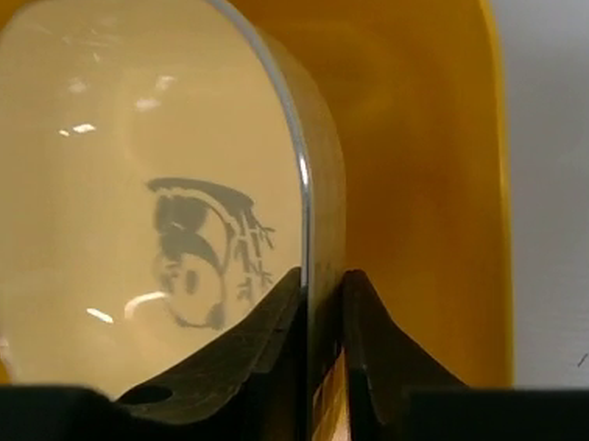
* **farther target (the spot at pixel [13, 349], the yellow-orange plastic bin located at [462, 69]):** the spot at pixel [13, 349]
* **the spot at pixel [259, 108] depth value:** 193 mm
* **range the spot at pixel [13, 349] to the yellow-orange plastic bin located at [462, 69]:** 189 mm
* **depth to the spot at pixel [212, 144]:** 204 mm
* **the spot at pixel [66, 165] distance to camera:** 225 mm
* **distance camera to the pale yellow rounded-square plate located at [134, 209]:** 224 mm
* **the pale yellow rounded-square plate located at [134, 209]–the spot at pixel [109, 384] distance:** 65 mm
* **depth to the spot at pixel [109, 384]:** 233 mm
